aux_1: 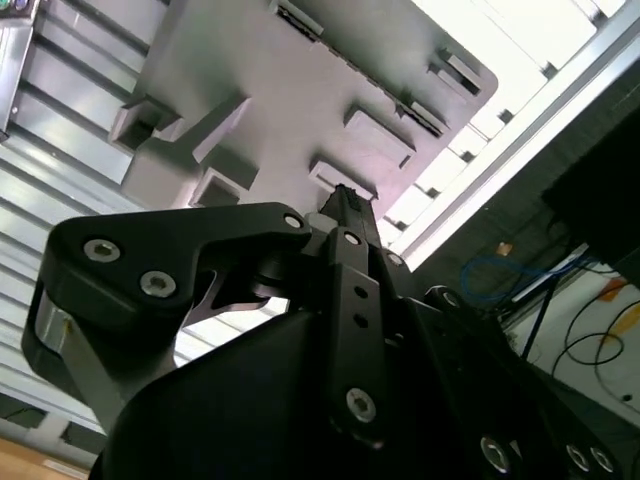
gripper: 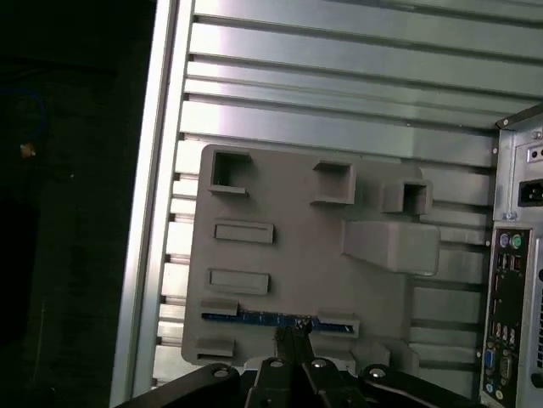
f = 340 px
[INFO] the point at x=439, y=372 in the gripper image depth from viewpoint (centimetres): 33.1
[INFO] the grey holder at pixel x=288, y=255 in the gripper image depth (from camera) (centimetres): 32.2
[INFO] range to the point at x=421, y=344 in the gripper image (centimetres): 33.2
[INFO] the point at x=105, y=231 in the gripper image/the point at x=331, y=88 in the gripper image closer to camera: point at x=331, y=88 in the gripper image
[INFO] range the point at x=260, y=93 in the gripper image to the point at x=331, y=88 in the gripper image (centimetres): 7.2
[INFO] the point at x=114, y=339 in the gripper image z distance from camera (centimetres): 112.2
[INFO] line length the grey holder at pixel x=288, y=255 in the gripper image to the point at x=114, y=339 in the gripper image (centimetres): 104.5
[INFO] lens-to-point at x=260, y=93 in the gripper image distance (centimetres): 33.4
